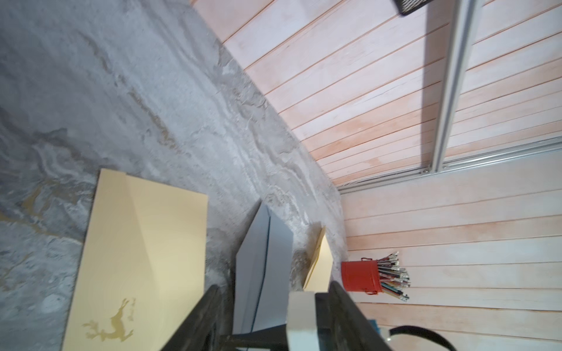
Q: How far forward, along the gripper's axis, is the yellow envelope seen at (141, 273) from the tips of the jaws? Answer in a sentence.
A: Along the gripper's pointing direction, the yellow envelope seen at (141, 273) lies ahead of the fingertips by 0.054 m.
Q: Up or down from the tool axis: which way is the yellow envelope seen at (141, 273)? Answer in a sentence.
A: To aim directly at the yellow envelope seen at (141, 273), the end effector must shift, in its own frame, down.
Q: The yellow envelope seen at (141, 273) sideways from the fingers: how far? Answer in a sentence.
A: To be in line with the yellow envelope seen at (141, 273), the fingertips should slide 0.116 m left.
